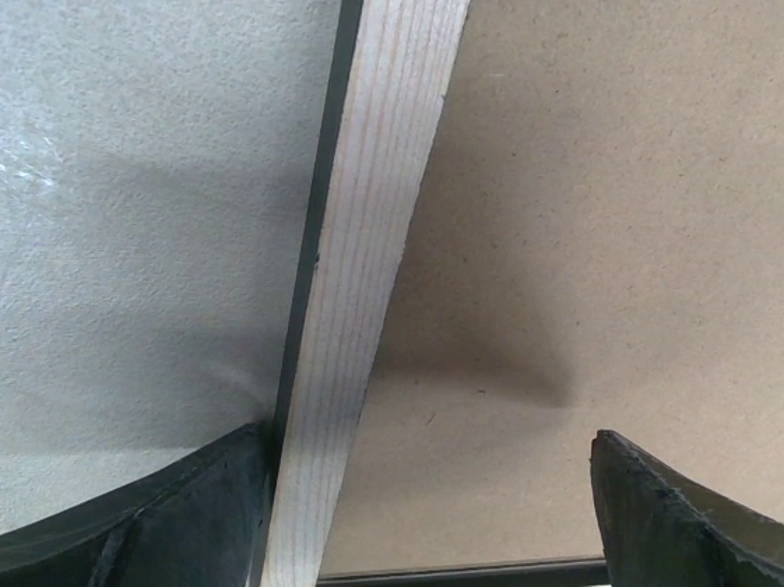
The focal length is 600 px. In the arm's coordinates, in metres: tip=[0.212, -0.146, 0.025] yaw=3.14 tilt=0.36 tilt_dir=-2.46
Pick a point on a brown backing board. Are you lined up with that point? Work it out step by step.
Brown backing board: pixel (723, 269)
Going straight down, the gripper lands at: (424, 420)
Offset right in the picture ~ 0.079 m
Offset up in the picture ~ 0.033 m
Picture right, in the arm's axes = (cos(yaw), sin(yaw)) = (cos(3.14), sin(3.14)) = (-1.000, 0.002)
Picture up, in the arm's axes = (-sin(yaw), cos(yaw)) = (-0.002, -1.000)
Move = offset right * picture right + offset up * picture up = 0.079 * (-1.000, 0.002) + 0.033 * (-0.002, -1.000) = (-0.079, -0.033) m
Goal = tip + move = (0.212, -0.146) + (-0.079, -0.033) = (0.133, -0.179) m
Distance to move = sqrt((-0.079)**2 + (-0.033)**2) = 0.086 m
Lined up (within 0.02 m)? 0.086 >= 0.02, so no
